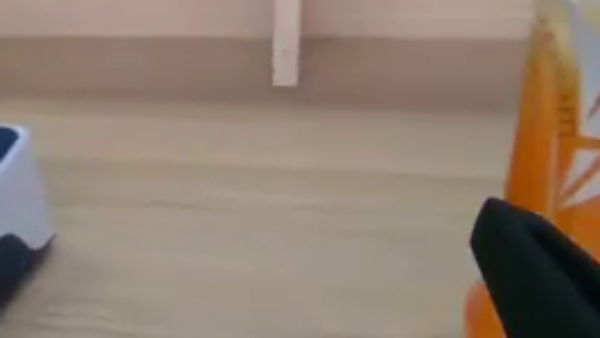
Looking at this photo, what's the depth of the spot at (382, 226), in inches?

15.9

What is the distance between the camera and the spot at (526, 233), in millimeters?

118

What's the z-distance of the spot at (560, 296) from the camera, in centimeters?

10.4

